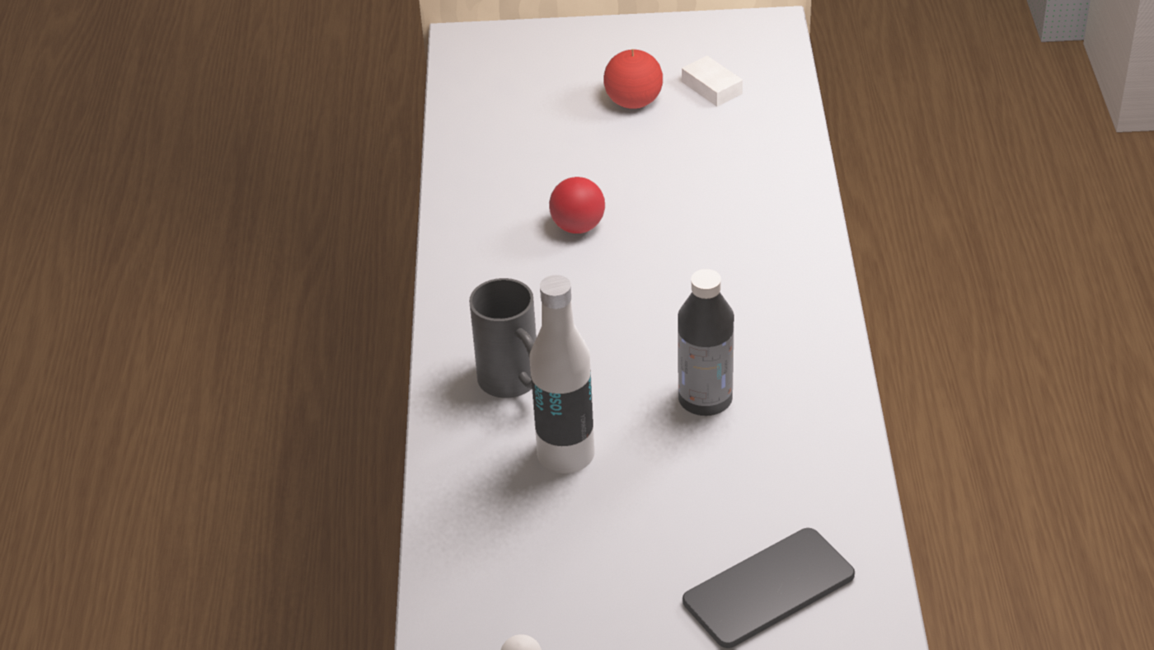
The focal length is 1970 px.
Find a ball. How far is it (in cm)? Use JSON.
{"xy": [577, 204], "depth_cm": 226.3}
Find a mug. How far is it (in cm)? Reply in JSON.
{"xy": [503, 336], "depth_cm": 205.1}
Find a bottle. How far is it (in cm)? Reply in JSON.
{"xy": [706, 347], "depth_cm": 201.4}
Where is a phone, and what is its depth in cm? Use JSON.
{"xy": [767, 587], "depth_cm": 189.5}
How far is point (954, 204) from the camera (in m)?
3.484
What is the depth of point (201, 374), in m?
3.242
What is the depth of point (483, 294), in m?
2.087
